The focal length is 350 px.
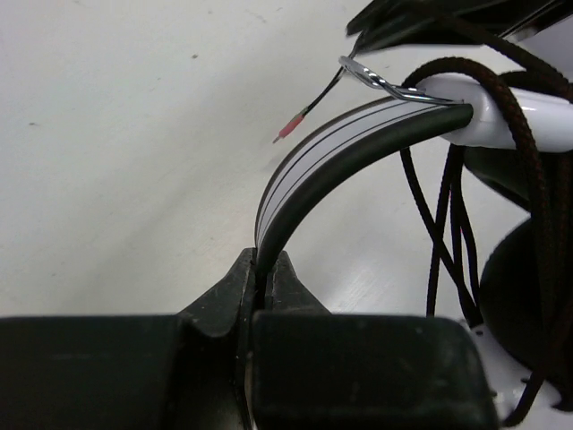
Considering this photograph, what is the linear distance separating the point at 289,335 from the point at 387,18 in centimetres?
19.7

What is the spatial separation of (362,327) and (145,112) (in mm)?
445

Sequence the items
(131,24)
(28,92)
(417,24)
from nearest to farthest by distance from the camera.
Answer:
(417,24), (28,92), (131,24)

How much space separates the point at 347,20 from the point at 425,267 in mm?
365

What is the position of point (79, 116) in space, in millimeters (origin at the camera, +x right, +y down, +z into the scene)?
(-234, -119, 406)

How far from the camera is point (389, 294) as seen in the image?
0.422 meters

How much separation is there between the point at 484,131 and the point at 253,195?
336 millimetres

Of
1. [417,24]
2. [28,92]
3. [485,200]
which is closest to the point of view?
[417,24]

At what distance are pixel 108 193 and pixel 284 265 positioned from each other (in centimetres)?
33.6

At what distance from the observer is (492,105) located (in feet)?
0.313

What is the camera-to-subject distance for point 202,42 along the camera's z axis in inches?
17.99

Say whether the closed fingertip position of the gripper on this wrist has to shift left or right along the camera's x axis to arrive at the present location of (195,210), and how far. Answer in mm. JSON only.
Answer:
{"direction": "left", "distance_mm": 91}

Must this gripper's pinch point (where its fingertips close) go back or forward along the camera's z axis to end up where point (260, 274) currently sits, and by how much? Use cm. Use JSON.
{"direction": "back", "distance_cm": 3.2}

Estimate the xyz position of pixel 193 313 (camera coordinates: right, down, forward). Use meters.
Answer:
(-0.020, 0.022, 0.081)

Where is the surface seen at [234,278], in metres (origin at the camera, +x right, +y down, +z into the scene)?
(-0.014, 0.018, 0.108)

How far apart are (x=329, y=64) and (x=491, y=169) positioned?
0.396m

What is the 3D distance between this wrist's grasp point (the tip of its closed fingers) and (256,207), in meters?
0.272

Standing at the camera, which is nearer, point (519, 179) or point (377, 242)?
point (519, 179)

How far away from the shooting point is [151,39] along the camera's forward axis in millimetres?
445

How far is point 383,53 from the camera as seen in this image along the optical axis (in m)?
0.503

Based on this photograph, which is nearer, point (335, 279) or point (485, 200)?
point (335, 279)

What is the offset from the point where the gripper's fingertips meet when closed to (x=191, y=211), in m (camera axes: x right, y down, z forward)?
(-0.096, -0.024, 0.254)

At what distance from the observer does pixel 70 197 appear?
1.259 feet

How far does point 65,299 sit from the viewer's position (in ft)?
1.181

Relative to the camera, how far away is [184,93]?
436 mm

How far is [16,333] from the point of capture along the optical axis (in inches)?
1.30

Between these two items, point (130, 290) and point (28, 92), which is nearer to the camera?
point (130, 290)
